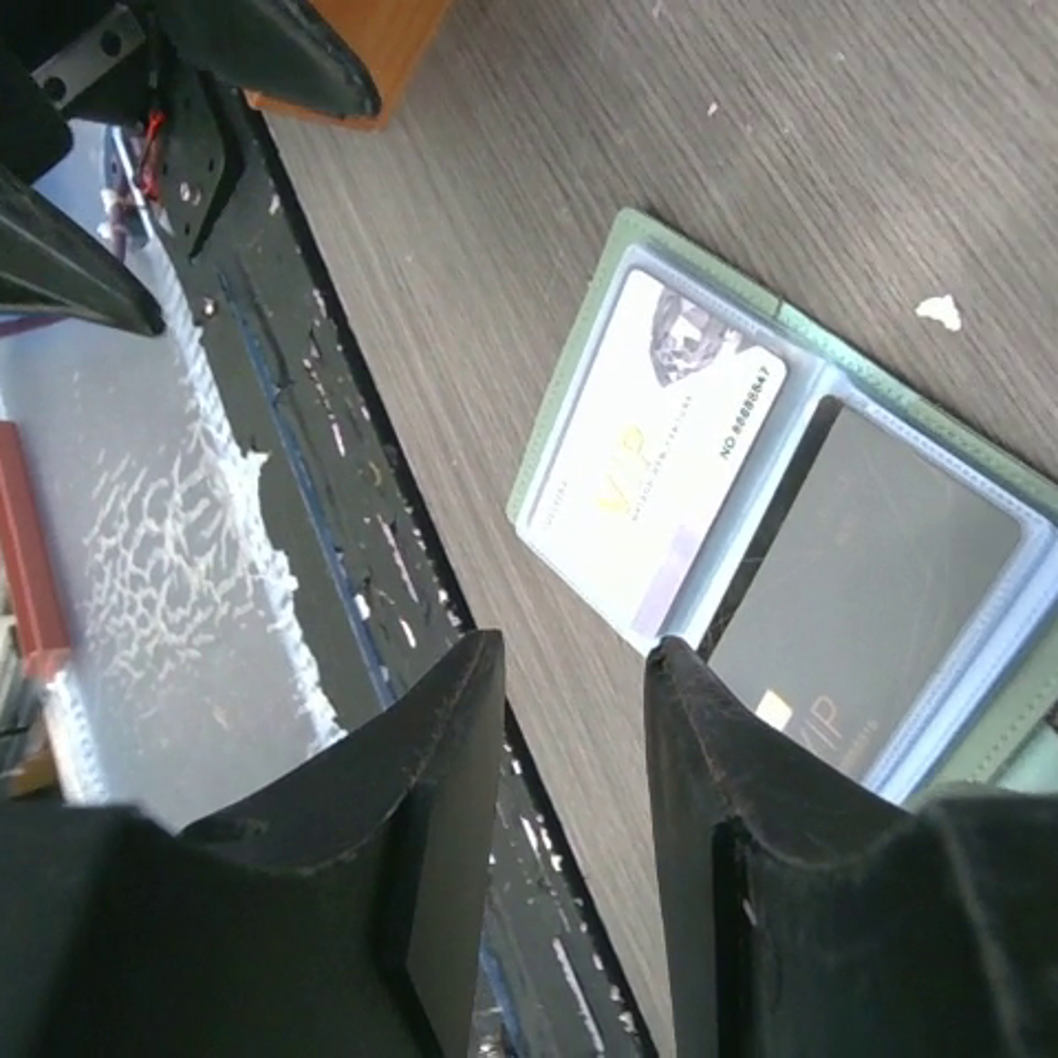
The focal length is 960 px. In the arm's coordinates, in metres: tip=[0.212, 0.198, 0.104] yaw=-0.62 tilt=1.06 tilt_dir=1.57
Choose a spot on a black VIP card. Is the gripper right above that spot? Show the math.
Black VIP card: at (882, 549)
Spot straight below the gripper: (858, 597)
Offset right in the image ≈ 0.005 m
Offset up in the image ≈ 0.011 m
Image right, in the arm's axes = (cos(yaw), sin(yaw)) = (cos(-0.62), sin(-0.62)) = (0.814, -0.581)
Image up, in the arm's axes = (-sin(yaw), cos(yaw)) = (0.581, 0.814)
Move = offset right · image right + offset up · image up = 0.005 · (0.814, -0.581) + 0.011 · (0.581, 0.814) = (0.010, 0.006) m
Target = tip + move = (0.212, 0.198) + (0.010, 0.006) = (0.222, 0.204) m
Distance to move = √(0.010² + 0.006²) = 0.012 m
Lined up (within 0.02 m)? 0.012 < 0.02, so yes
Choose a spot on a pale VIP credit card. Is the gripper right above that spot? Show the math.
Pale VIP credit card: at (679, 386)
Spot straight below the gripper: (858, 597)
Offset right in the image ≈ -0.051 m
Offset up in the image ≈ 0.049 m
Image right, in the arm's axes = (cos(yaw), sin(yaw)) = (cos(-0.62), sin(-0.62)) = (0.814, -0.581)
Image up, in the arm's axes = (-sin(yaw), cos(yaw)) = (0.581, 0.814)
Move = offset right · image right + offset up · image up = -0.051 · (0.814, -0.581) + 0.049 · (0.581, 0.814) = (-0.013, 0.070) m
Target = tip + move = (0.212, 0.198) + (-0.013, 0.070) = (0.199, 0.268) m
Distance to move = √((-0.013)² + 0.070²) = 0.071 m
Lined up (within 0.02 m)? 0.071 ≥ 0.02, so no
